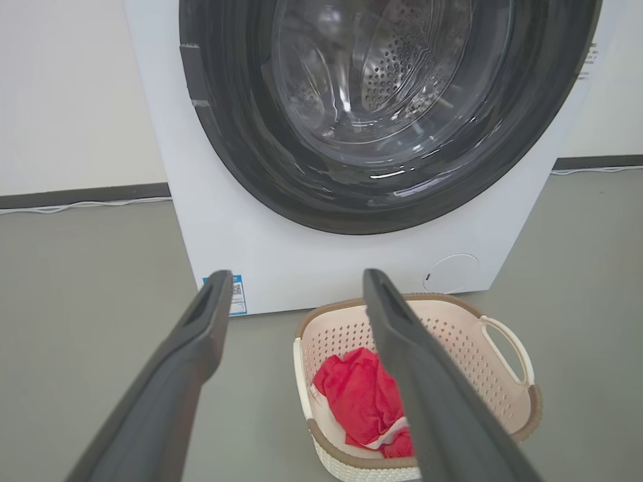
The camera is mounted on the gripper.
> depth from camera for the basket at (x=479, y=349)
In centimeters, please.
52.5 centimeters
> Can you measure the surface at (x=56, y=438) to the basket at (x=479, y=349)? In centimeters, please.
70.4 centimeters
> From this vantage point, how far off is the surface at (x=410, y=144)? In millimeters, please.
525 millimeters
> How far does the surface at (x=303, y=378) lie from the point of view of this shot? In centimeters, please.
42.1 centimeters
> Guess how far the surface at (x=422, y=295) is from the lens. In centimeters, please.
56.8 centimeters
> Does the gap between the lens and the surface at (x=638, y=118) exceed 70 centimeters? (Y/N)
Y
